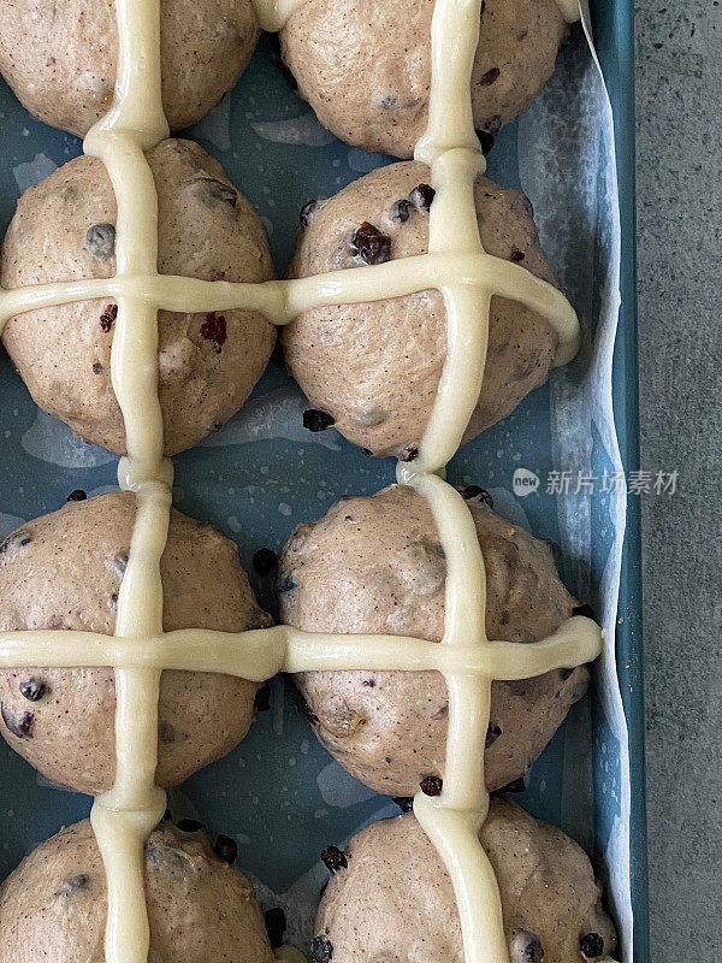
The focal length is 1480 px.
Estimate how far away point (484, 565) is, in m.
0.341
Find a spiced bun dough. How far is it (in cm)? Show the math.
Location: (410, 601)
Endpoints: (331, 509), (516, 777)
Size in the image = √((516 - 331)² + (777 - 509)²) = 326 px
Real size ≈ 7.5 cm
Depth = focal length · real size / size in the image = 1480 · 7.5 / 326 = 34.0 cm
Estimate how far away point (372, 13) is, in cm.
34.4
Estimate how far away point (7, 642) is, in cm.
32.7
